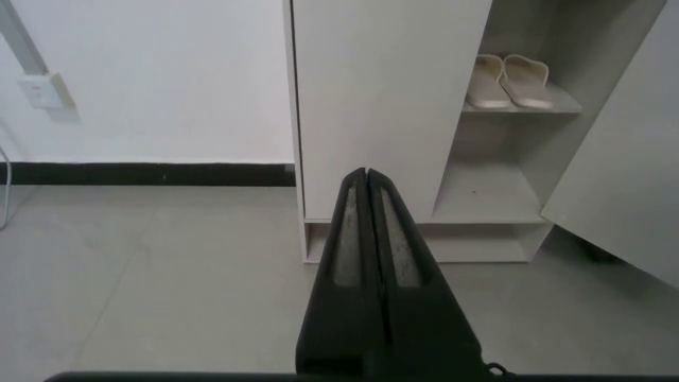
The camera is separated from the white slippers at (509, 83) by 576 mm.
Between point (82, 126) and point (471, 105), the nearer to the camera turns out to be point (471, 105).
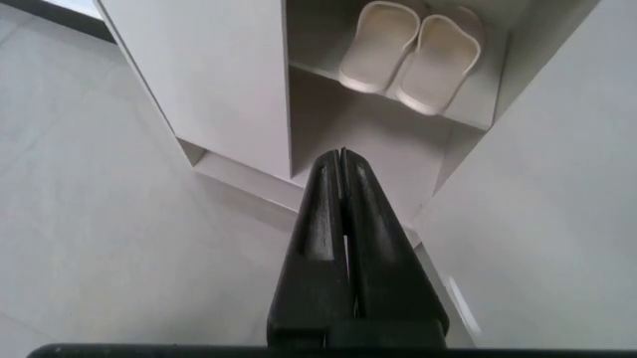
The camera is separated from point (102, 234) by 700 mm.
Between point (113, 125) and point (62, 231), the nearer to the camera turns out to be point (62, 231).
